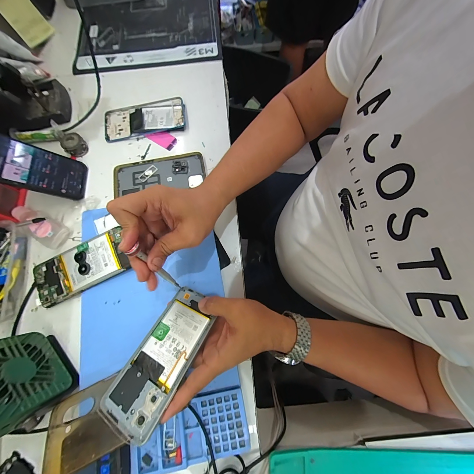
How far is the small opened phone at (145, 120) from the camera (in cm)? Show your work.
Edges: (104, 126), (184, 112)
Actual size across the view ≈ 16.6 cm
Size in the image = √((184 − 104)² + (126 − 112)²) = 81 px
Focal length ≈ 210 px
Depth = focal length × actual size / size in the image = 210 × 16.6 / 81 = 43.0 cm
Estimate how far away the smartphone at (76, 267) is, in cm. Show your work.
Edges: (38, 297), (125, 255)
Actual size across the view ≈ 15.3 cm
Size in the image = √((125 − 38)² + (297 − 255)²) = 97 px
Depth = focal length × actual size / size in the image = 210 × 15.3 / 97 = 33.1 cm
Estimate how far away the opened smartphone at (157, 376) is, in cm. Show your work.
Edges: (202, 294), (115, 432)
Actual size across the view ≈ 20.7 cm
Size in the image = √((202 − 115)² + (432 − 294)²) = 163 px
Depth = focal length × actual size / size in the image = 210 × 20.7 / 163 = 26.7 cm
